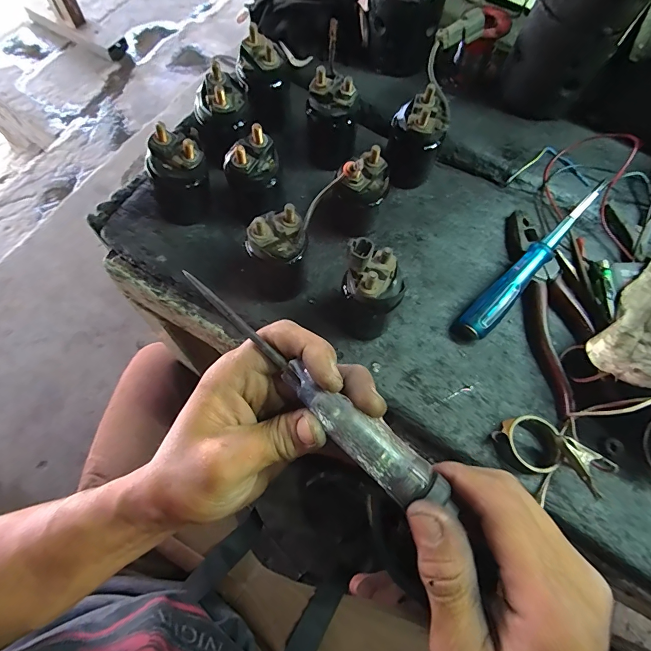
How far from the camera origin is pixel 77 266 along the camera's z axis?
134.2cm

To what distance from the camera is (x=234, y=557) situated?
49.9 cm

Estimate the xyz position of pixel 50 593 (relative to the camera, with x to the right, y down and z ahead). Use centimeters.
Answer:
(-18.2, 17.7, 26.1)

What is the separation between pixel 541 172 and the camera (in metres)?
0.416

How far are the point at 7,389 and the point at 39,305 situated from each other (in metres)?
0.273

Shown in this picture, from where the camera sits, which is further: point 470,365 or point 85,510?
point 470,365

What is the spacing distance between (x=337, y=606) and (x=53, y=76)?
2.697 m

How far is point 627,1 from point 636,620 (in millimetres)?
723

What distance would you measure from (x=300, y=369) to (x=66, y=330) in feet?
4.311

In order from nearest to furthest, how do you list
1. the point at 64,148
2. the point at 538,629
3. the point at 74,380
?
the point at 538,629, the point at 74,380, the point at 64,148

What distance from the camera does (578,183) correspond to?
1.354 feet

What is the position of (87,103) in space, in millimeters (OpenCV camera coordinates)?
(-1226, -1144, 2030)

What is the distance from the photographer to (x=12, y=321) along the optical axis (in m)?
1.257

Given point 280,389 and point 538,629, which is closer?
point 538,629

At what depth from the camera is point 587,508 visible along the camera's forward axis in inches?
12.00

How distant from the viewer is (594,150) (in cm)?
42.9

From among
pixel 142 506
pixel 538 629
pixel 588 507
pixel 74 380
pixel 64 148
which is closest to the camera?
pixel 538 629

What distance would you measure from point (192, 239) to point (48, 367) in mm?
1113

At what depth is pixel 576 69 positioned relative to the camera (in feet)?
1.293

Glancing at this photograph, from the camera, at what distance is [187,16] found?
2212 millimetres

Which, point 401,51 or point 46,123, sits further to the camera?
point 46,123

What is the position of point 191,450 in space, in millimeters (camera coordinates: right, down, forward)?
(-70, 65, 207)

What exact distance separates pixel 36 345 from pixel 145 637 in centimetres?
119.4
